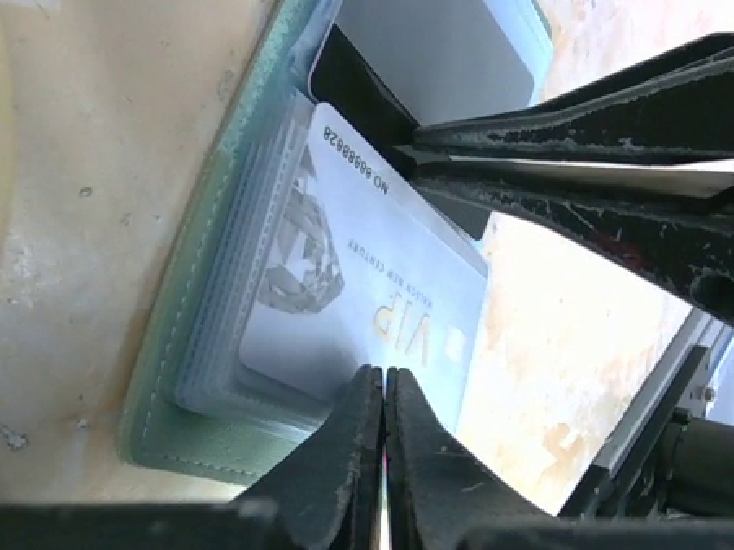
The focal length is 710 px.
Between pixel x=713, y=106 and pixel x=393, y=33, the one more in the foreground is pixel x=713, y=106.
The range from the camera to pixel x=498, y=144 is 0.148 metres.
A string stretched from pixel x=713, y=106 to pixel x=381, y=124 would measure 0.070 metres.
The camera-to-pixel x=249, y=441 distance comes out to 0.138 metres.
